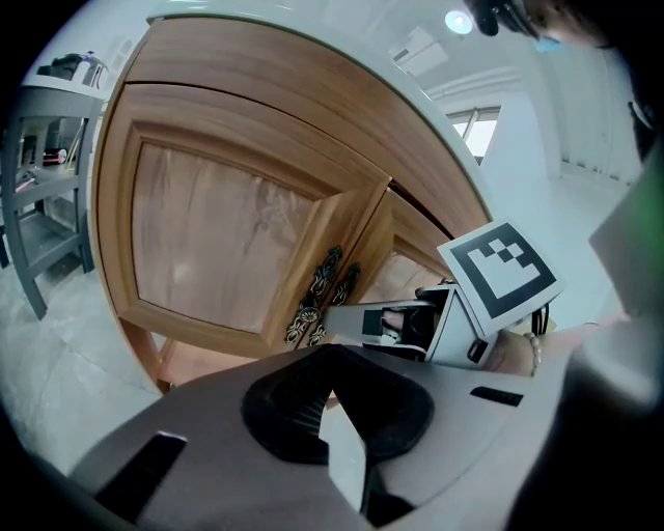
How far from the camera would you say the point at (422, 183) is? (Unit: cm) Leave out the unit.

13.4

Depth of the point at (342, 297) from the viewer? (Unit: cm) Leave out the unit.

17.8

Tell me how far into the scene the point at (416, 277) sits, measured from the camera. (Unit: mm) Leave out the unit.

205

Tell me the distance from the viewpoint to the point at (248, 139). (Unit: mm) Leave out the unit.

88

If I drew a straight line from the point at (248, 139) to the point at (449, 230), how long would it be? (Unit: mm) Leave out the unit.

239

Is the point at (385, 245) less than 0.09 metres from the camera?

No

